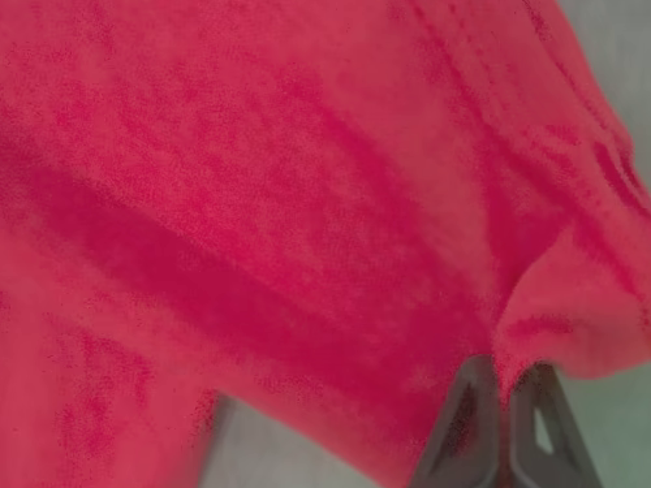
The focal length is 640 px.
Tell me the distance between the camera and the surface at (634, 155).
4.9 in

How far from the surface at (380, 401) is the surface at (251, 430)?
1.5 in

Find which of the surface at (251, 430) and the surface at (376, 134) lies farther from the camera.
The surface at (251, 430)

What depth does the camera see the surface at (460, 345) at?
4.9 in

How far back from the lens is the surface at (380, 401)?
5.0 in

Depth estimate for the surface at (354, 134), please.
5.1 in

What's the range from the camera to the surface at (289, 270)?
5.3 in

